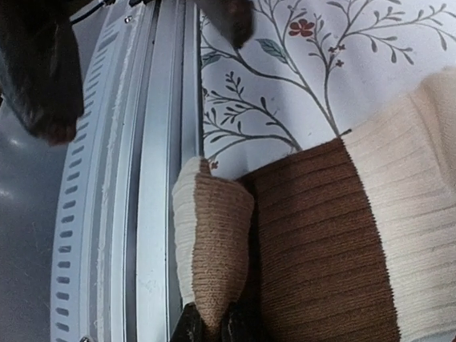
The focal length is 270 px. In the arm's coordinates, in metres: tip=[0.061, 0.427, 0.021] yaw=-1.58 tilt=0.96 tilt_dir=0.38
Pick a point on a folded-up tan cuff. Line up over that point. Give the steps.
Folded-up tan cuff: pixel (211, 231)
Where the gripper would land: (226, 310)
Error right in the image ≈ 0.009 m (as if seen from straight overhead; perspective puts the point's pixel left of the landing spot)
Error up in the image ≈ 0.028 m
Image right, in the arm's axes = (cos(yaw), sin(yaw)) = (cos(-1.58), sin(-1.58)) = (-0.009, -1.000)
Image up, in the arm's axes = (-sin(yaw), cos(yaw)) = (1.000, -0.009)
Move = error right × image right + error up × image up = 0.009 × (-0.009, -1.000) + 0.028 × (1.000, -0.009) = (0.028, -0.009) m
New position = tip + move = (0.061, 0.427) + (0.028, -0.009) = (0.089, 0.418) m
Length of the move = √(0.028² + (-0.009)²) = 0.029 m
Lined up to begin with (within 0.02 m)? 0.029 ≥ 0.02, so no
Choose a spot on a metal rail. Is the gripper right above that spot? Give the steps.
Metal rail: pixel (136, 183)
Where the gripper would land: (226, 310)
Error right in the image ≈ -0.055 m
Error up in the image ≈ 0.069 m
Image right, in the arm's axes = (cos(yaw), sin(yaw)) = (cos(-1.58), sin(-1.58)) = (-0.009, -1.000)
Image up, in the arm's axes = (-sin(yaw), cos(yaw)) = (1.000, -0.009)
Move = error right × image right + error up × image up = -0.055 × (-0.009, -1.000) + 0.069 × (1.000, -0.009) = (0.069, 0.054) m
New position = tip + move = (0.061, 0.427) + (0.069, 0.054) = (0.130, 0.481) m
Length of the move = √(0.069² + 0.054²) = 0.088 m
Lined up (within 0.02 m)? 0.088 ≥ 0.02, so no
